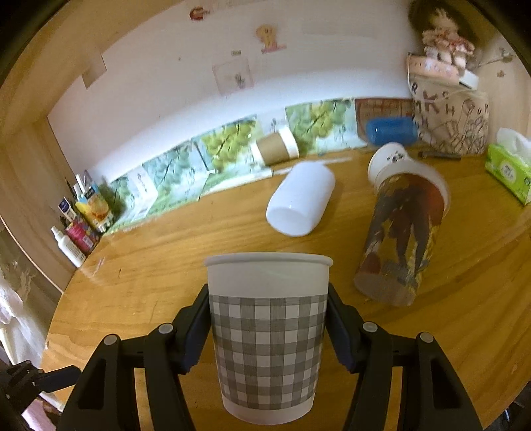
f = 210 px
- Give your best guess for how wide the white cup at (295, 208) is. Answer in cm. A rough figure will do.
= 6
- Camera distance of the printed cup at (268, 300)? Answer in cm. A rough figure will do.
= 8
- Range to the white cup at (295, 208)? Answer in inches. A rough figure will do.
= 8
